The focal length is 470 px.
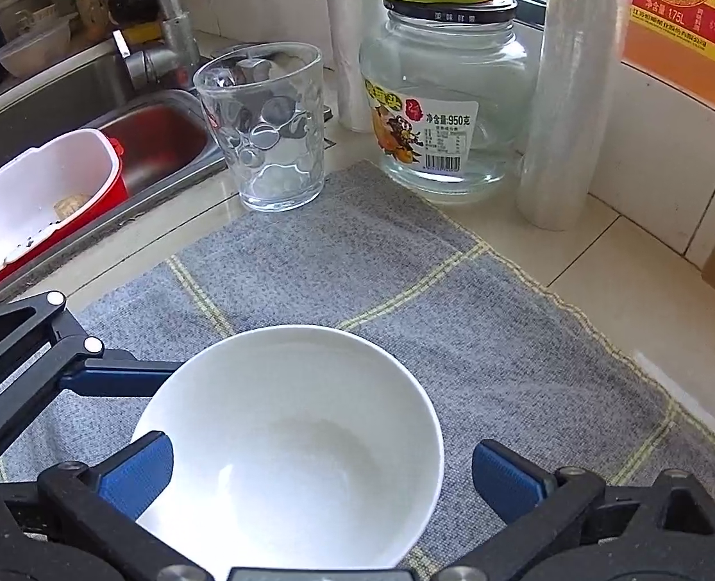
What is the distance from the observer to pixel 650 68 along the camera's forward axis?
0.240 metres

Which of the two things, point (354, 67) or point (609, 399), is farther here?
point (354, 67)

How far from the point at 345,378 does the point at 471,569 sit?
0.106 m

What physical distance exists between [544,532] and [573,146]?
25.1cm

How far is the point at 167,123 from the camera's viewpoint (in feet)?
1.585

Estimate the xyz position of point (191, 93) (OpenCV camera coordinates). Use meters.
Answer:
(-0.186, -0.231, 0.494)

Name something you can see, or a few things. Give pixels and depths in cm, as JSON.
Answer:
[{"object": "white bowl", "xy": [288, 447], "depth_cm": 16.2}, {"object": "grey cloth", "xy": [500, 338], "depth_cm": 24.1}, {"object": "sink", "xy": [83, 101], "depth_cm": 72.2}]

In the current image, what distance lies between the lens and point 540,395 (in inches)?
8.50

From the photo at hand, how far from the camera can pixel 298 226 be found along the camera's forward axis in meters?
0.303

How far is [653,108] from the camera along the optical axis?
249 millimetres

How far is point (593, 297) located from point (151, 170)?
447 mm

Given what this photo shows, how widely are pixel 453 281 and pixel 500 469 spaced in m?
0.165

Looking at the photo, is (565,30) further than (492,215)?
No

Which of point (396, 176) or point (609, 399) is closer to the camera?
point (609, 399)

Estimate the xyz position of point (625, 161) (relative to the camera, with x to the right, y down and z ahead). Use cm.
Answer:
(18.7, -9.2, 28.8)

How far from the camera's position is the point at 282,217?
0.313m

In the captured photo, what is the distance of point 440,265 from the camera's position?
0.271m

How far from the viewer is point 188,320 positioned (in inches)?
10.08
